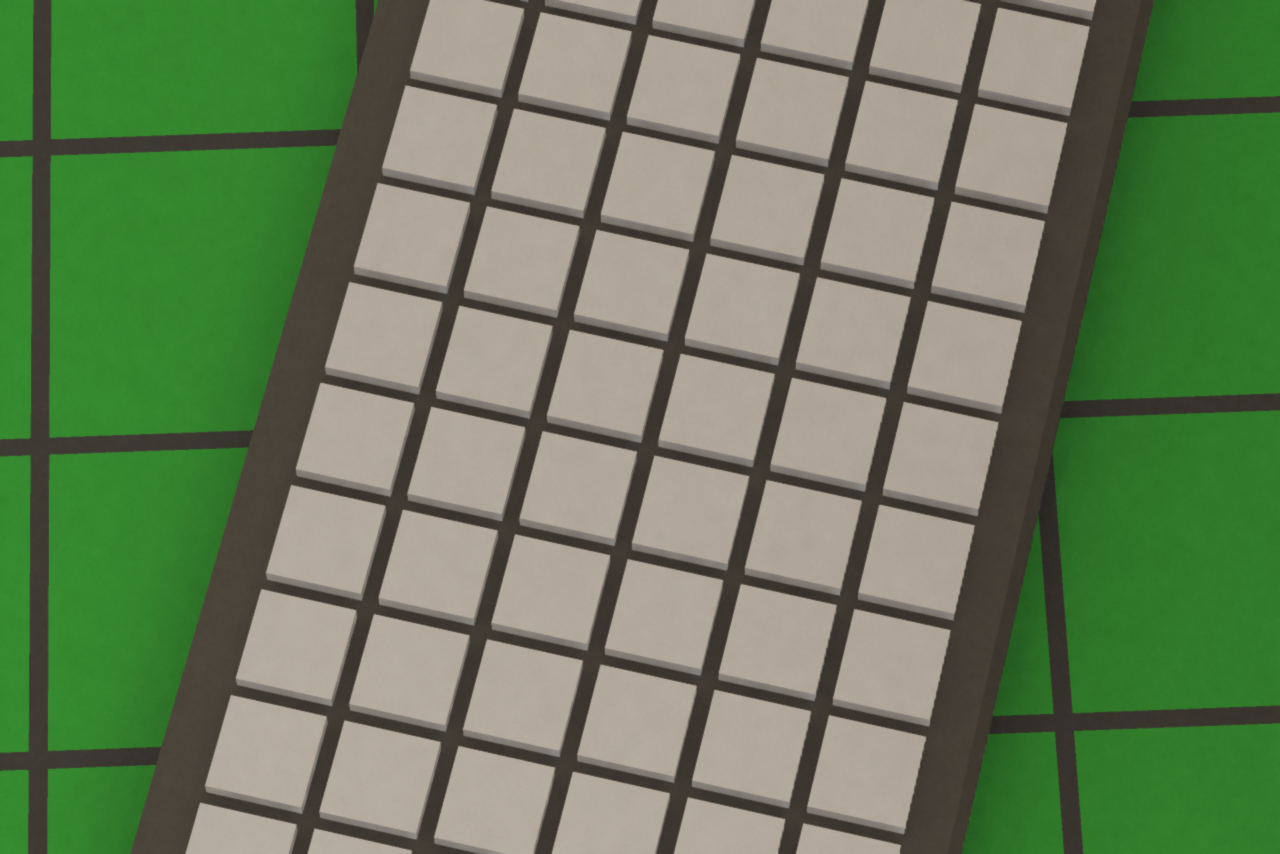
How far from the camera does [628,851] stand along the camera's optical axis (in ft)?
2.843

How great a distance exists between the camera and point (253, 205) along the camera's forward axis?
0.932m

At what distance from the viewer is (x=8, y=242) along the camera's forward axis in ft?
3.048

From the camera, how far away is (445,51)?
0.925 metres

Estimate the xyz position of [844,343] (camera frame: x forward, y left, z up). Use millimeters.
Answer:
(903, -34, 14)

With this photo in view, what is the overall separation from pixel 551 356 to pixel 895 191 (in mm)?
65

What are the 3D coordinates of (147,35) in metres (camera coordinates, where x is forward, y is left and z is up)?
(0.945, 0.086, 0.068)

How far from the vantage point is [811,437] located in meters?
0.896

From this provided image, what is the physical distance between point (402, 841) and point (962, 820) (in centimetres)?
9.0

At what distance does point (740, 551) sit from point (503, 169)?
0.260 ft

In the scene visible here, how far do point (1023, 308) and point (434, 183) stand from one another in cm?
10.2

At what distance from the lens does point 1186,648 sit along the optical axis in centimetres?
89.9

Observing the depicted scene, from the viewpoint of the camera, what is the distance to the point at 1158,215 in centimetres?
93.1

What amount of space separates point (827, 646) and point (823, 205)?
0.080 meters

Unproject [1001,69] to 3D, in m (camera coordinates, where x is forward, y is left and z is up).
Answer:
(0.923, -0.062, 0.061)

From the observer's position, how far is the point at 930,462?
2.933ft

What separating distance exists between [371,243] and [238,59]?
0.174 feet

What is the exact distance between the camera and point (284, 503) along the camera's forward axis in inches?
35.21
